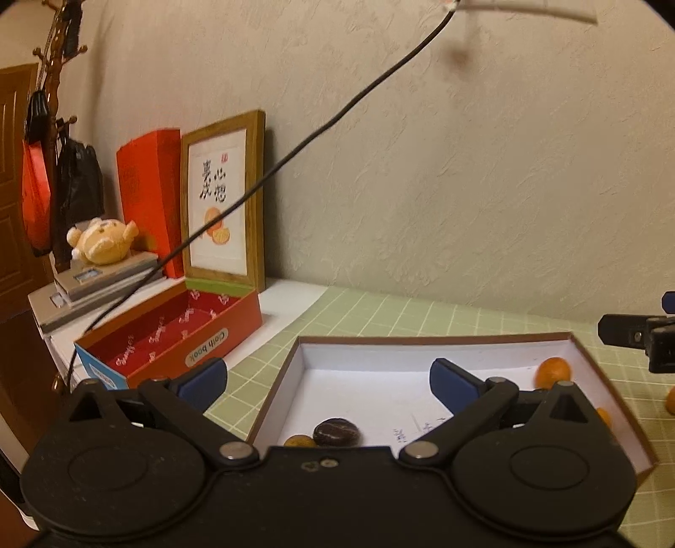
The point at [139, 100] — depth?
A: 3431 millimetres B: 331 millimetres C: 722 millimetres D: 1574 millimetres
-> C: 722 millimetres
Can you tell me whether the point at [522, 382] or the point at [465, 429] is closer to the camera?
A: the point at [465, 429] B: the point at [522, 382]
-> A: the point at [465, 429]
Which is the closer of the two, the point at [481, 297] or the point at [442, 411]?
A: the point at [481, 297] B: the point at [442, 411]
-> B: the point at [442, 411]
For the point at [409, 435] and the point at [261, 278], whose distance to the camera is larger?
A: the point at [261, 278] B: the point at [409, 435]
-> A: the point at [261, 278]
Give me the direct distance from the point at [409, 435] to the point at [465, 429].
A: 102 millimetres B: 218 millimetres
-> B: 218 millimetres
